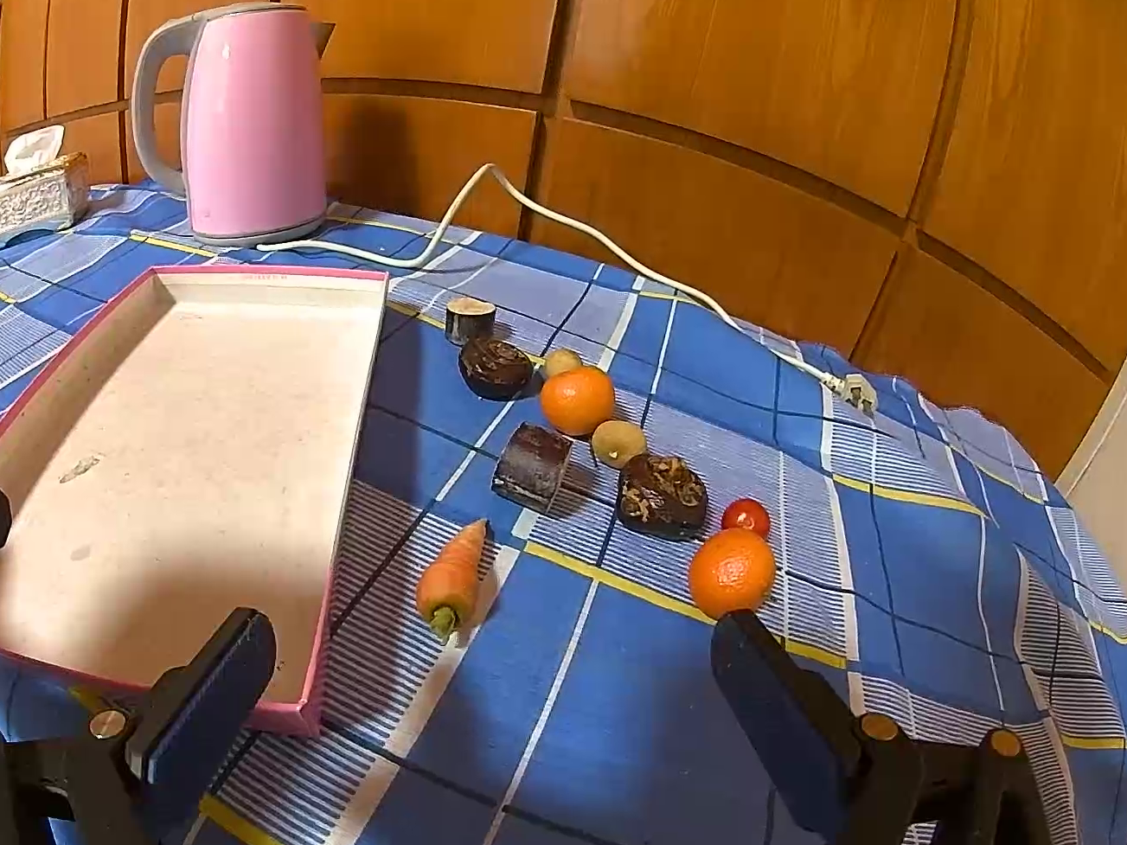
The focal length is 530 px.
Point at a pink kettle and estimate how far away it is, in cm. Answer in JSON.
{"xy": [251, 179], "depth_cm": 40.8}
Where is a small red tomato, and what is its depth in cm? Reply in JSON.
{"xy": [745, 515], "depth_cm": 23.8}
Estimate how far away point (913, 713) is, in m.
0.172
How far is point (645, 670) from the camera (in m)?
0.188
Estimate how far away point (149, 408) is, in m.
0.250
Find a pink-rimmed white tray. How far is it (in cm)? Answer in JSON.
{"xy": [174, 468], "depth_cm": 22.1}
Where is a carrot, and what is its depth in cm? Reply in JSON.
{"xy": [448, 589], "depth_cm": 18.1}
